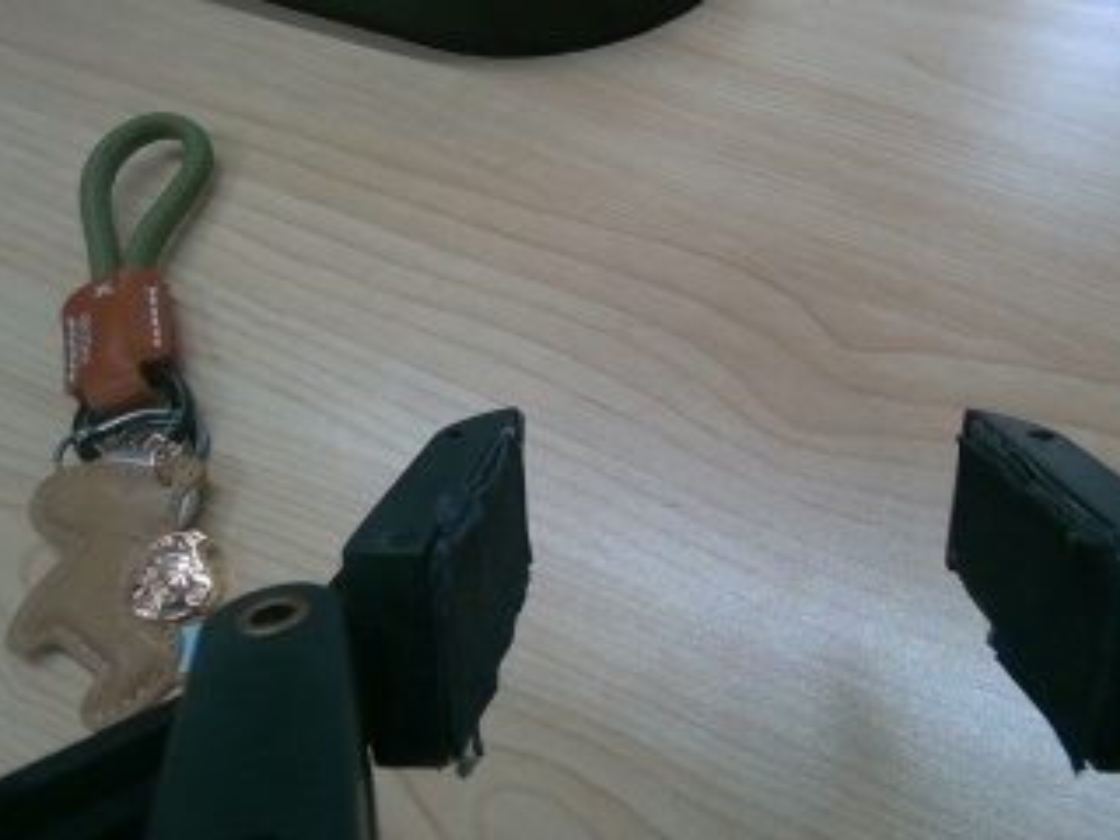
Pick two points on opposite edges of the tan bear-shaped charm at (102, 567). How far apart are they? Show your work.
Physical span: about 5.3 cm
Endpoints: (84, 722), (116, 461)
Span in pixels = sqrt((116 - 84)^2 + (722 - 461)^2) = 263 px
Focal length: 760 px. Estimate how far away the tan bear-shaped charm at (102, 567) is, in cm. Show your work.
Depth = focal length * physical span / span in pixels = 760 * 5.3 / 263 = 15.3 cm
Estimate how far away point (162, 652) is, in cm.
15.0
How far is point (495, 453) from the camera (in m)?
0.089
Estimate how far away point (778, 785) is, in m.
0.136
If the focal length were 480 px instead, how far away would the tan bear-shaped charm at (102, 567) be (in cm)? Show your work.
Depth = focal length * physical span / span in pixels = 480 * 5.3 / 263 = 9.7 cm
